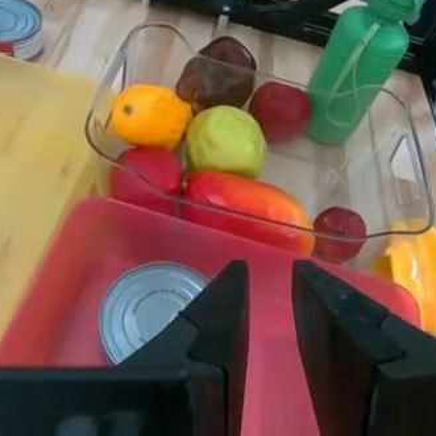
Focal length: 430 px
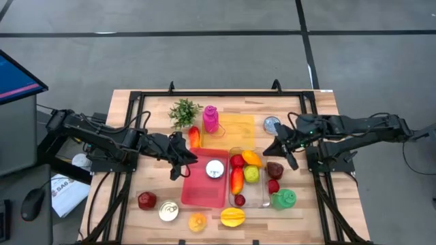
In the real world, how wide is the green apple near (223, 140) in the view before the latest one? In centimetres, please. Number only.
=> 7.0
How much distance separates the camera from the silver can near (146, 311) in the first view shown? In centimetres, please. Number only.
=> 29.0
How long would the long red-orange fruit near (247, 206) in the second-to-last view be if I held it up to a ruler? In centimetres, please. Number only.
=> 10.5
